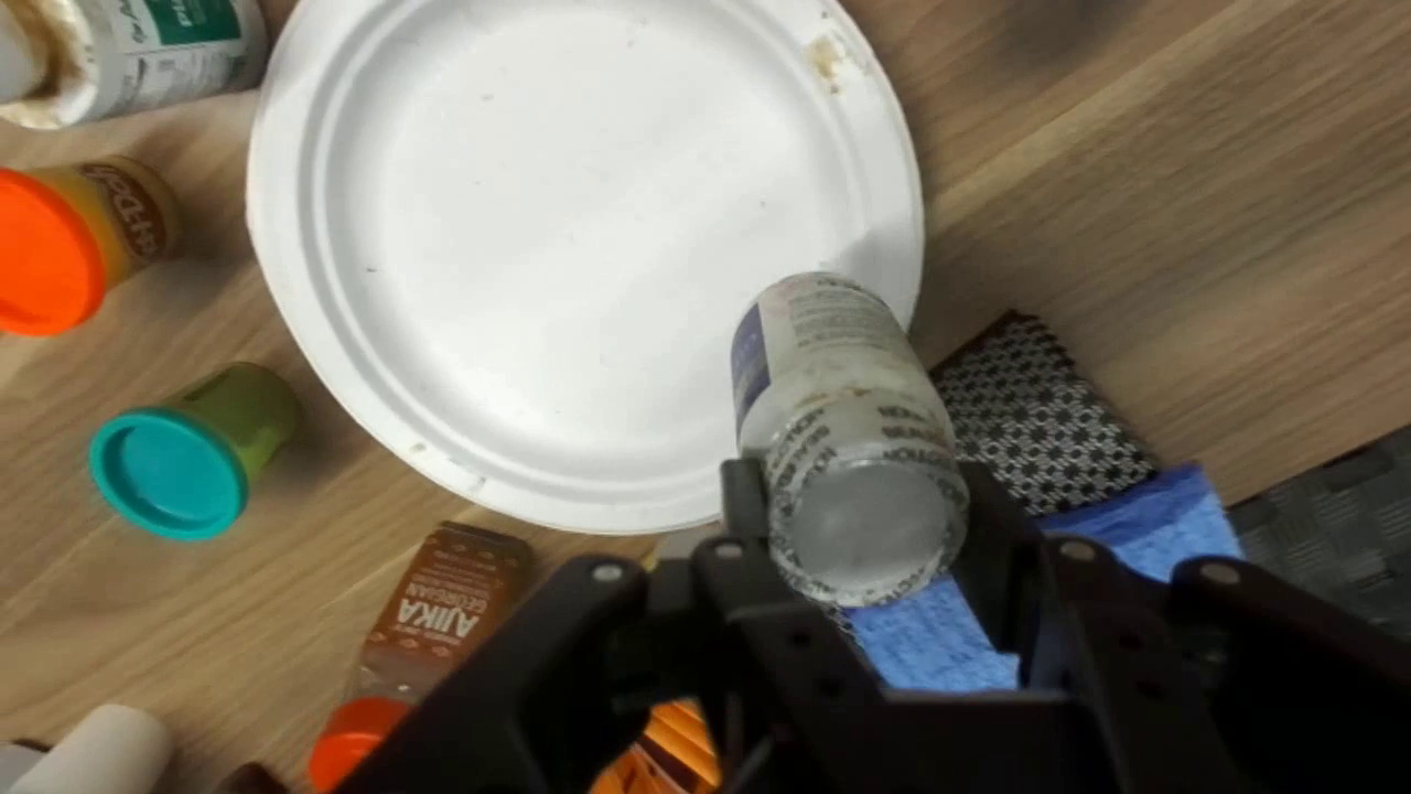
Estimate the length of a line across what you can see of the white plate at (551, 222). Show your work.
Actual span: about 22.1 cm
Opposite edges: (261, 267), (922, 267)
Span in pixels = 922 - 261 = 661 px
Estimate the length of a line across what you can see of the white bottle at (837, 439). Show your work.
Actual span: about 3.8 cm
Opposite edges: (764, 463), (943, 406)
Span in pixels = sqrt((943 - 764)^2 + (463 - 406)^2) = 188 px
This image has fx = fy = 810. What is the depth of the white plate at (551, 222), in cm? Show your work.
Distance from the camera = focal length * actual span / span in pixels = 810 * 22.1 / 661 = 27.1 cm
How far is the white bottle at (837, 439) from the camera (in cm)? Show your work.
Distance from the camera = focal length * actual span / span in pixels = 810 * 3.8 / 188 = 16.4 cm
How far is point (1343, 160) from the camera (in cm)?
25.5
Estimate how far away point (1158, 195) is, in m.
0.263
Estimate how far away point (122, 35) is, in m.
0.200
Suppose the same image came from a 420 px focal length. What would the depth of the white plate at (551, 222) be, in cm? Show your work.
Distance from the camera = focal length * actual span / span in pixels = 420 * 22.1 / 661 = 14.0 cm
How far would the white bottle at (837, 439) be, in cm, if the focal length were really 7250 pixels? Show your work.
Distance from the camera = focal length * actual span / span in pixels = 7250 * 3.8 / 188 = 146.5 cm
